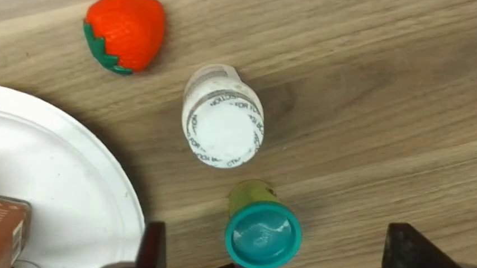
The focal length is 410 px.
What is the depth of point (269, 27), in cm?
26.9
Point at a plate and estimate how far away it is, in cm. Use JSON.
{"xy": [66, 180], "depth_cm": 30.9}
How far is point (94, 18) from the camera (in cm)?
23.2
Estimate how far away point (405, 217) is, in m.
0.330
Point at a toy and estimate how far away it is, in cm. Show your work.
Pixel: (131, 29)
Edges: (84, 34), (164, 34)
Size in pixels = 164 − 84 = 80 px
Physical size ≈ 4.6 cm
Depth = focal length × physical size / size in pixels = 410 × 4.6 / 80 = 23.6 cm
